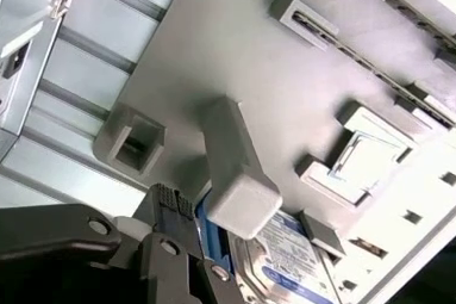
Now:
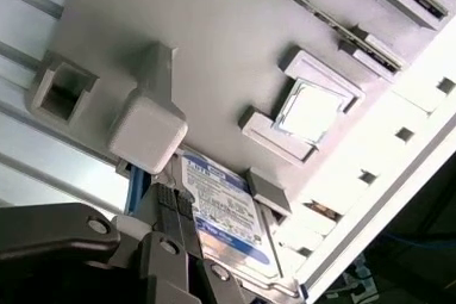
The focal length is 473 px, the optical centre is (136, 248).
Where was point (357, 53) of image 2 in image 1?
[416, 111]
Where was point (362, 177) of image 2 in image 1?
[407, 216]
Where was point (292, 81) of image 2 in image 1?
[350, 133]
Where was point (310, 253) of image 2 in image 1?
[354, 286]
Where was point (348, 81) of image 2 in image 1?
[402, 134]
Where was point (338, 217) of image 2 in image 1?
[383, 254]
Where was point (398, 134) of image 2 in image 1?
[443, 177]
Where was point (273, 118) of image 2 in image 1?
[329, 166]
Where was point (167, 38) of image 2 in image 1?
[233, 93]
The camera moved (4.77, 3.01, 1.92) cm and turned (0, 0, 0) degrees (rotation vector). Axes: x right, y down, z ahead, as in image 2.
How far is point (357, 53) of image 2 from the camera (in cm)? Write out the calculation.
Match in image 1: (416, 111)
Lens distortion: small
Without the rotation = (416, 111) rotated by (0, 0, 0) degrees = (416, 111)
Parallax in x = 416 - 357 = 59 px
Pixels from centre = 416 - 136 = 280 px
Depth = (focal length × move right - pixels from centre × move ahead) / parallax = (473 × 4.77 - 280 × 1.92) / 59 = (2256.21 - 537.6) / 59 = 1718.61 / 59 = 29.1 cm
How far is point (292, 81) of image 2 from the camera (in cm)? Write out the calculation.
Match in image 1: (350, 133)
Lens distortion: small
Without the rotation = (350, 133) rotated by (0, 0, 0) degrees = (350, 133)
Parallax in x = 350 - 292 = 58 px
Pixels from centre = 350 - 136 = 214 px
Depth = (focal length × move right - pixels from centre × move ahead) / parallax = (473 × 4.77 - 214 × 1.92) / 58 = (2256.21 - 410.88) / 58 = 1845.33 / 58 = 31.8 cm
